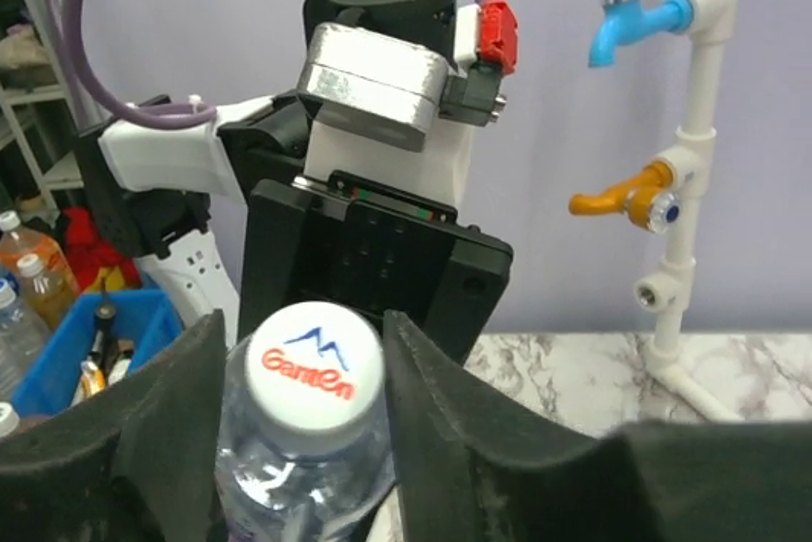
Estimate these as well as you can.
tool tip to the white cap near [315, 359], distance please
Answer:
Distance is 0.8 in.
